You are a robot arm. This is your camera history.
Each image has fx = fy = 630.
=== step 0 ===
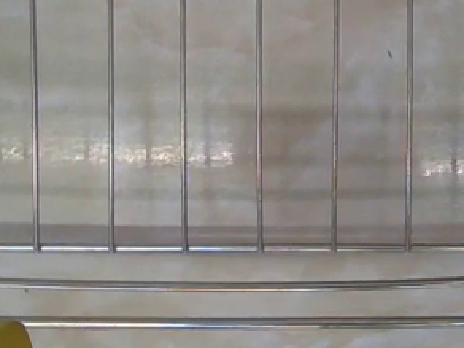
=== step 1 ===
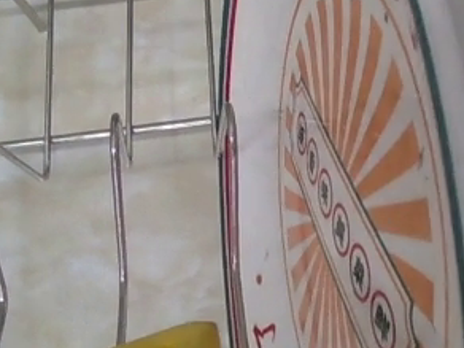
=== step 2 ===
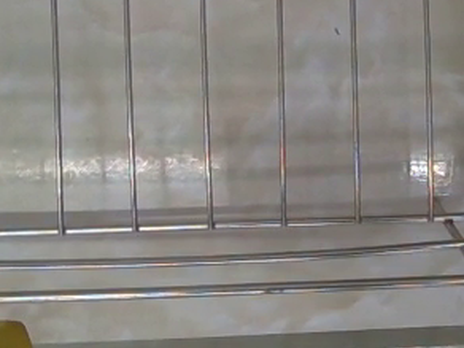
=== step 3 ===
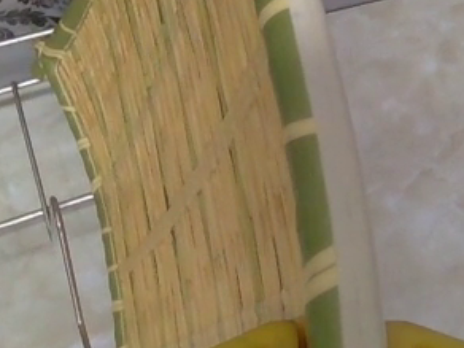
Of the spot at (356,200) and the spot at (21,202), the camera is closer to the spot at (356,200).
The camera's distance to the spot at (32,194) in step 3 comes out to 313 mm.
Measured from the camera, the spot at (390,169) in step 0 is 270 mm away.
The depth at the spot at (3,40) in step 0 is 286 mm.
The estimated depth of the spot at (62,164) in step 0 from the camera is 290 mm.
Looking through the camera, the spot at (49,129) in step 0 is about 288 mm away.
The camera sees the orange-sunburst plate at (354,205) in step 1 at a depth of 131 mm.
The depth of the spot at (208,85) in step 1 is 257 mm.
